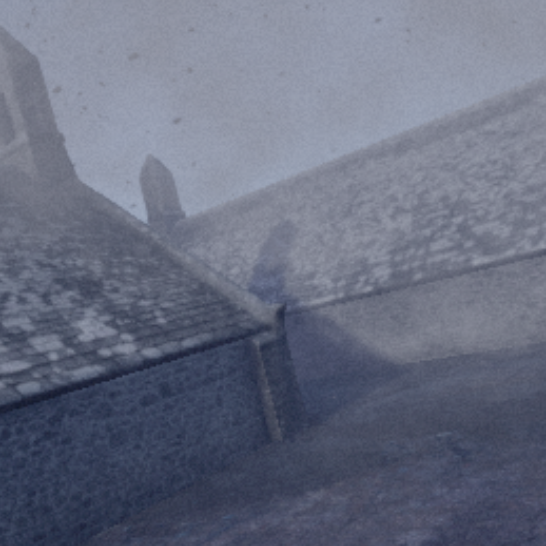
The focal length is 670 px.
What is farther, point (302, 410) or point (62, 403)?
point (302, 410)

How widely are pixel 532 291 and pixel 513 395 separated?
25.3 feet

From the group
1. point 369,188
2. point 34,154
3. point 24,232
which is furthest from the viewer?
point 369,188

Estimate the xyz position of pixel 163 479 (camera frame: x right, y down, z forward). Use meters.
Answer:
(-2.30, 4.35, 13.49)

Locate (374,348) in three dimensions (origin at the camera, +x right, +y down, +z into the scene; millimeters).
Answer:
(3786, 3011, 25646)

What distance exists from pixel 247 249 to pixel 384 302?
9304mm

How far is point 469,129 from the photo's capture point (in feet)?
94.6

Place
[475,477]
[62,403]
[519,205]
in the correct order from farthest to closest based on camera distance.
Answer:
[519,205], [62,403], [475,477]

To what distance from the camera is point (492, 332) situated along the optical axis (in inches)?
908

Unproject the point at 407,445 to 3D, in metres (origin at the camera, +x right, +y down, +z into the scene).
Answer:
(2.65, 3.46, 13.09)

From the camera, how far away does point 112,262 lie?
17090mm

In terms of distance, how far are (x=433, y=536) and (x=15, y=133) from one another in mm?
16976

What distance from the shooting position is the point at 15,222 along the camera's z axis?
17023 millimetres

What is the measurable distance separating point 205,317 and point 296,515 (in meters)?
6.93

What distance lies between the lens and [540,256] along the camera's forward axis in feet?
72.2

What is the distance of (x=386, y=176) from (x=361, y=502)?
21.3m

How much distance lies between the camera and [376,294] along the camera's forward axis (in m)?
25.2

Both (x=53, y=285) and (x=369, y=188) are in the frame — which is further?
(x=369, y=188)

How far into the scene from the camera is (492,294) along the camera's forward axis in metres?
23.0

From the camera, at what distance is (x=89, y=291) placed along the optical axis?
15.4 meters

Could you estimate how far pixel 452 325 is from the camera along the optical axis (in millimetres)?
23841

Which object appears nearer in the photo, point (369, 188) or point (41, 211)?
point (41, 211)

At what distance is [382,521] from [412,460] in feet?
9.60
